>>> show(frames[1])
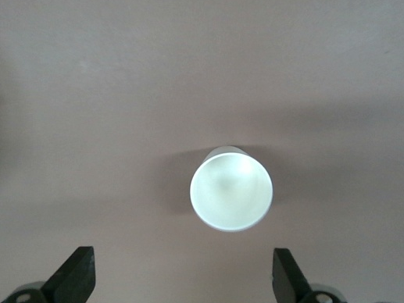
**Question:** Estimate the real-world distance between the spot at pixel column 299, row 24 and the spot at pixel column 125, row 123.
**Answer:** roughly 8.9 inches

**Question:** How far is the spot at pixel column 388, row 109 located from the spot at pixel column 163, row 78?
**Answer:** About 10.4 inches apart.

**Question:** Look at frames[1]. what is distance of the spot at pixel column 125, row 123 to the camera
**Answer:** Depth: 14.0 inches.

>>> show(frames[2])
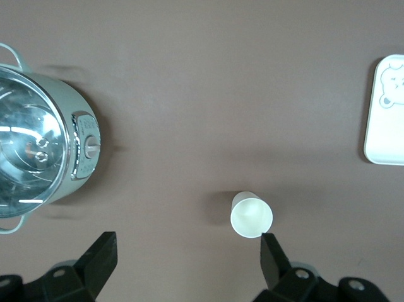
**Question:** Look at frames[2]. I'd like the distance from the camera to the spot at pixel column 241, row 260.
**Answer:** Roughly 21.6 inches.

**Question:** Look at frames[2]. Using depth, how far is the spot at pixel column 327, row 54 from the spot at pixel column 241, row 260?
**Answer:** Around 18.8 inches.

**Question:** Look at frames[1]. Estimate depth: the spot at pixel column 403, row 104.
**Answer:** Somewhere near 13.8 inches.

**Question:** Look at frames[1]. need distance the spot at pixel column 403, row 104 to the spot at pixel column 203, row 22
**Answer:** Looks like 9.9 inches.

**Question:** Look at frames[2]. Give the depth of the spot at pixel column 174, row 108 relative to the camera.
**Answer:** Roughly 19.9 inches.

